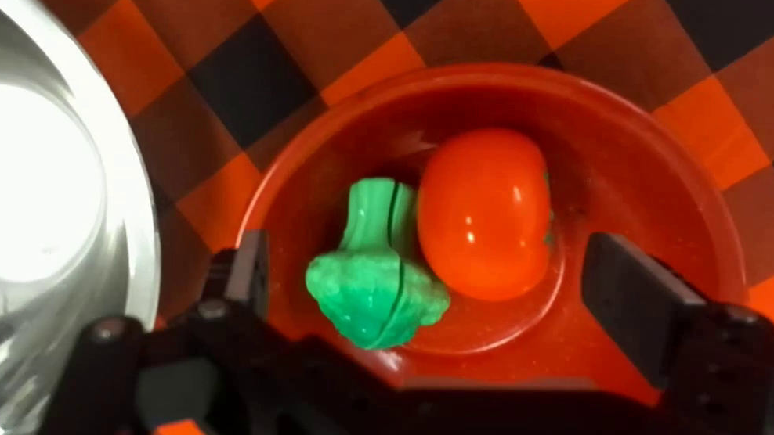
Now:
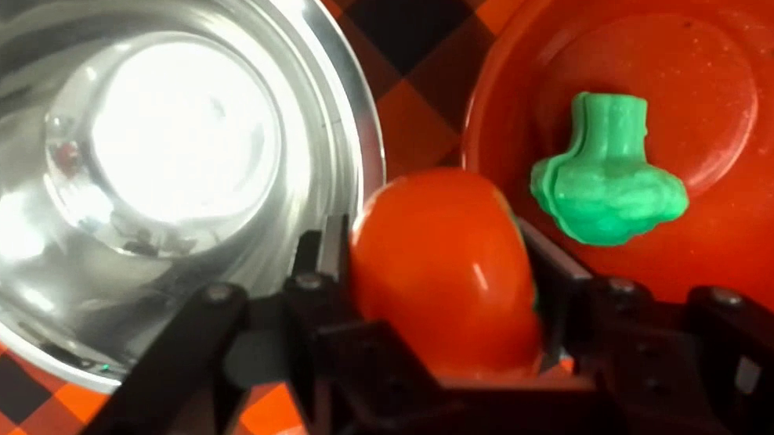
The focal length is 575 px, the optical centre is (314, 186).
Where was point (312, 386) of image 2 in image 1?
on the gripper
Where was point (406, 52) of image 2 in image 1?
[249, 128]
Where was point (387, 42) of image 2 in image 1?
[229, 115]
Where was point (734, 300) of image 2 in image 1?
on the gripper
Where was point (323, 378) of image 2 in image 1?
on the gripper
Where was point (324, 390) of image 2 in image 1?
on the gripper
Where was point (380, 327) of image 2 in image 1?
on the gripper
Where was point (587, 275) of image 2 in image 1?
on the gripper
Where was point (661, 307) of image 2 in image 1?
on the gripper
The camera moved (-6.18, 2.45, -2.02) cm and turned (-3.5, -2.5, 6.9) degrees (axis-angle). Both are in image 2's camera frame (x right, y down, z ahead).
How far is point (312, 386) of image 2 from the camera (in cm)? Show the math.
Match in image 1: it moves with the camera, so can't triangulate
Estimated depth ~ 10.5 cm
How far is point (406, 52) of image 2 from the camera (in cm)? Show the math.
Match in image 1: (249, 128)
Lens distortion: small
Without the rotation = (249, 128) rotated by (3.5, 2.5, -6.9) degrees = (265, 99)
Parallax in x = 265 - 406 = -141 px
Pixels from centre = 265 - 314 = -49 px
Depth = (focal length * move right - pixels from centre * move ahead) / parallax = (575 * (-6.18) - (-49) * (-2.02)) / (-141) = (-3553.5 - 98.98) / (-141) = -3652.48 / (-141) = 25.9 cm
